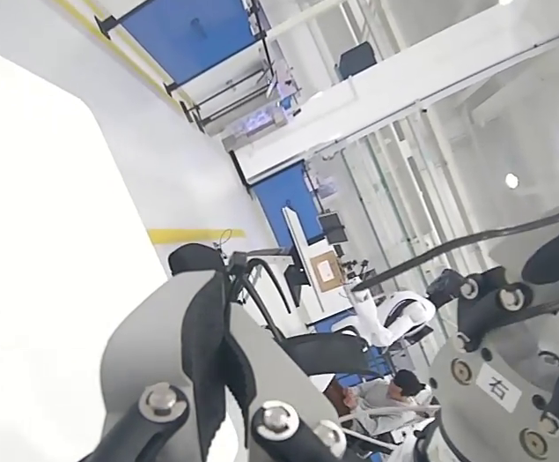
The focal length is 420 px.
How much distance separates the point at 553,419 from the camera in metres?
0.145

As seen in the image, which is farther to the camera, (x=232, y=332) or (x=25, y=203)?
(x=25, y=203)

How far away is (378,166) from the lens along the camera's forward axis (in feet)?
19.299

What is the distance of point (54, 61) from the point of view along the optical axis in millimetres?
2230

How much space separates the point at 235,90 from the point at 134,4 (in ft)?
6.002

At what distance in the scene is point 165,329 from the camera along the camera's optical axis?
0.099m

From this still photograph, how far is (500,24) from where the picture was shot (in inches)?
158.89

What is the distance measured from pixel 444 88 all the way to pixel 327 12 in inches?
69.97

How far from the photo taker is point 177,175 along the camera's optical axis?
11.786 ft

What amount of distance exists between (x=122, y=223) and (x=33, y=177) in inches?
6.91

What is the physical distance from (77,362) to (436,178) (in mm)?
5577

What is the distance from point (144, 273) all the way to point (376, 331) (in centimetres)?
208.8

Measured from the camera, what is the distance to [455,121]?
528.0cm

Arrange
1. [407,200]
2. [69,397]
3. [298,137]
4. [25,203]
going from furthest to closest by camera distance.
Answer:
1. [407,200]
2. [298,137]
3. [25,203]
4. [69,397]

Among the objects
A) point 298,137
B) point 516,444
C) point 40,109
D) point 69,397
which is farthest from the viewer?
point 298,137

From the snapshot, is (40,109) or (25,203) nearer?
(25,203)

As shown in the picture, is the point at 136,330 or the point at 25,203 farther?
the point at 25,203

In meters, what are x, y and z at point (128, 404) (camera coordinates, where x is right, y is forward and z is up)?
(-0.034, 0.087, -0.039)

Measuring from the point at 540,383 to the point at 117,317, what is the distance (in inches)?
16.26

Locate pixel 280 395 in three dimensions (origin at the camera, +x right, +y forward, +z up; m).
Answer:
(0.001, 0.094, -0.038)

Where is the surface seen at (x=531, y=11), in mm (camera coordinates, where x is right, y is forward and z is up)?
(2032, 3904, 1773)

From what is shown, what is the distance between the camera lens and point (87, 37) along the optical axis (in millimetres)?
2865

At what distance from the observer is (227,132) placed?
5.131 m
